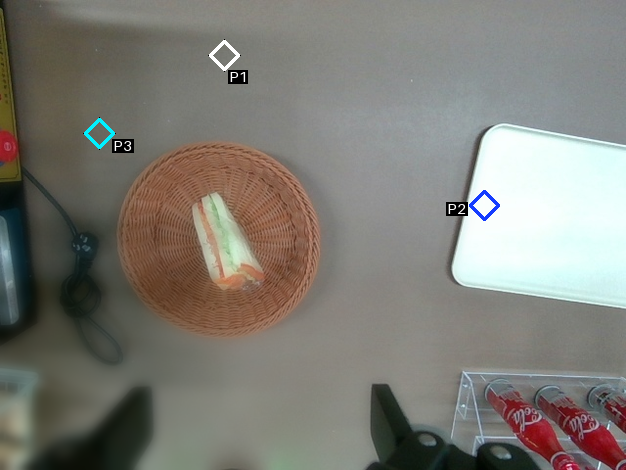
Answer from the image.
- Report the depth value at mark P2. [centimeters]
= 61.1
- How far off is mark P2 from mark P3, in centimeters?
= 60.7
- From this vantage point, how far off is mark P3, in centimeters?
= 56.4
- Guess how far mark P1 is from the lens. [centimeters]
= 55.9
